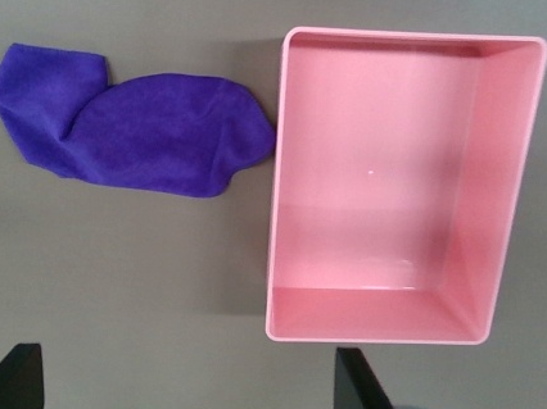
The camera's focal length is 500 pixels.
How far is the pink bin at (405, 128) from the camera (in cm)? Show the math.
True size ≈ 24.8 cm
Edge pixels: (275, 180), (516, 196)
Size in the image = sqrt((516 - 275)^2 + (196 - 180)^2) = 242 px
Distance = focal length * true size / size in the image = 500 * 24.8 / 242 = 51.2 cm
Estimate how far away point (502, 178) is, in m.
0.502
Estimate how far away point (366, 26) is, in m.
0.535
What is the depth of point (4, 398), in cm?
12.3
